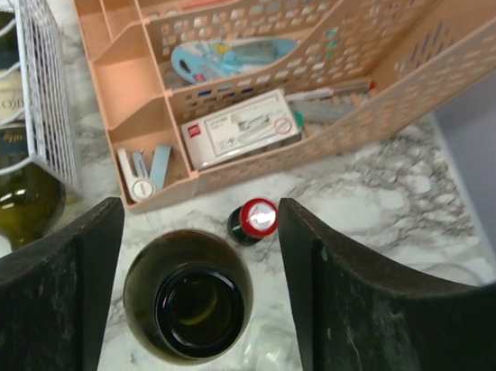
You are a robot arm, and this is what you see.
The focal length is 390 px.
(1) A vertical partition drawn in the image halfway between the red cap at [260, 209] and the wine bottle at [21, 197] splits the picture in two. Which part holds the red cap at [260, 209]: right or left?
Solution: right
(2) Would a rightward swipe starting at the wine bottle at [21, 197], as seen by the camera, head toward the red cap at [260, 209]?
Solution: yes
